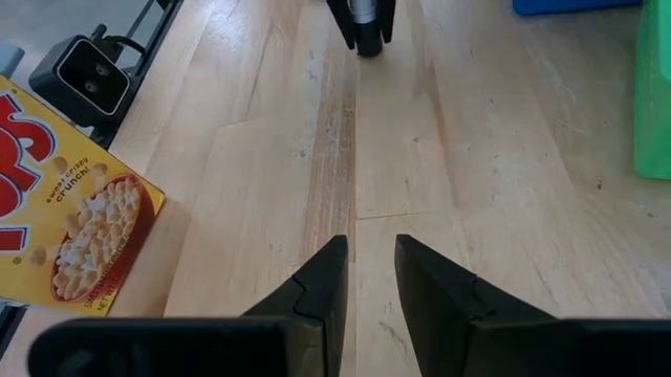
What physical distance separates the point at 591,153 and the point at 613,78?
1.94 inches

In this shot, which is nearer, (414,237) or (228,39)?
(414,237)

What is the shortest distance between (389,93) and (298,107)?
0.057m

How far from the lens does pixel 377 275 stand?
143mm

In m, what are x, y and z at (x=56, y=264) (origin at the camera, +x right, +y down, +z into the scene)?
(-0.121, 0.031, 0.145)

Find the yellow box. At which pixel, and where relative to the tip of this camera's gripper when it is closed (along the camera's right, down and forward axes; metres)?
(63, 226), offset (-0.130, -0.004, 0.037)

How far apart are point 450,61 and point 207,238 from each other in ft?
0.561

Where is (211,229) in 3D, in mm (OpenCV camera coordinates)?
(-67, 20, 180)

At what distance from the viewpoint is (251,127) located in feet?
0.710

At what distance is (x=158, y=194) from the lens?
196mm

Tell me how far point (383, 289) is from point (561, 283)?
66 mm

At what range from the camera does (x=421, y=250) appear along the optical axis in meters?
0.092

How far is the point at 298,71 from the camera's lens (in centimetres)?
23.4

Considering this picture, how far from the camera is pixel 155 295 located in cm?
16.7

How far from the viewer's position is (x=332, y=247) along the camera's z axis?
0.309 ft

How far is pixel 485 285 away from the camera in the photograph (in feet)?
0.231

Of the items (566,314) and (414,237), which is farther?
(414,237)

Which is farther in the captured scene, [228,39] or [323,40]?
[228,39]
